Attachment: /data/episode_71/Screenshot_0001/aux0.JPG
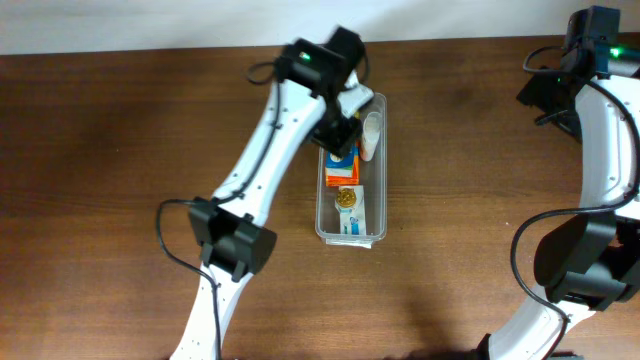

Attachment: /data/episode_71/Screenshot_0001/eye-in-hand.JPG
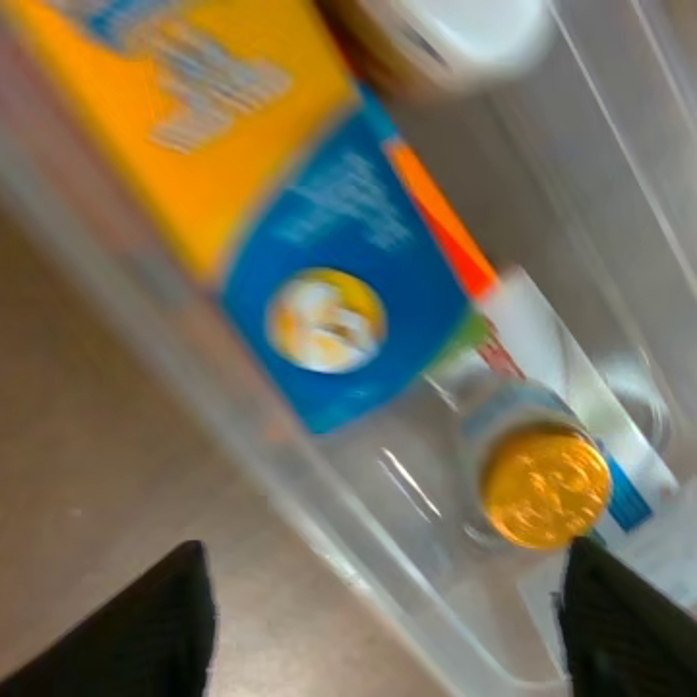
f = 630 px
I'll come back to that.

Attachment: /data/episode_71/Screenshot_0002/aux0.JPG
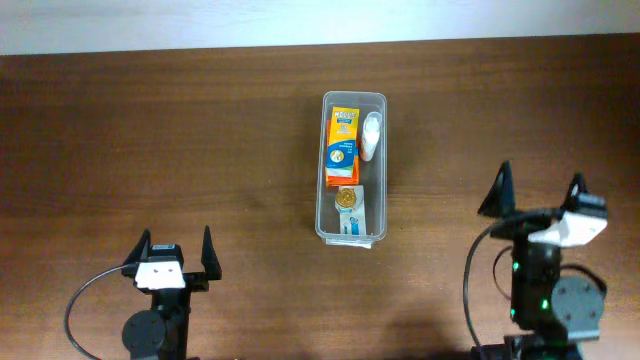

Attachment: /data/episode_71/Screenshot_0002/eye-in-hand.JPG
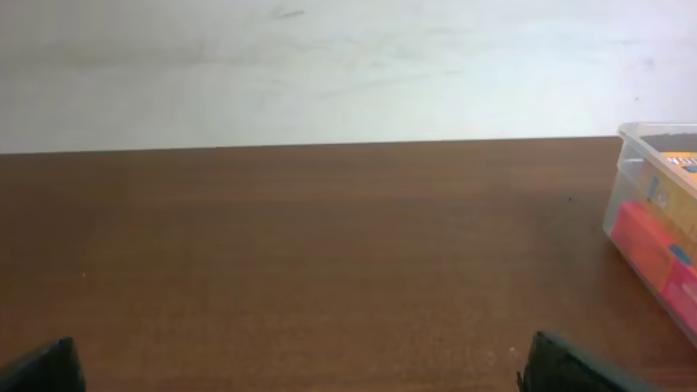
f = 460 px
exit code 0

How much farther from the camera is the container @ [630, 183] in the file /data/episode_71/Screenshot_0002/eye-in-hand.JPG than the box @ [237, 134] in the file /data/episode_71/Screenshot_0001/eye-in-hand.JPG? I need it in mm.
239 millimetres
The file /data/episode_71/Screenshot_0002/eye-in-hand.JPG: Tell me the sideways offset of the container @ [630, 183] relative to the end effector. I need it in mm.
272 millimetres right
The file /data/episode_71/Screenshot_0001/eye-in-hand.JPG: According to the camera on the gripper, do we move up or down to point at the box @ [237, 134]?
up
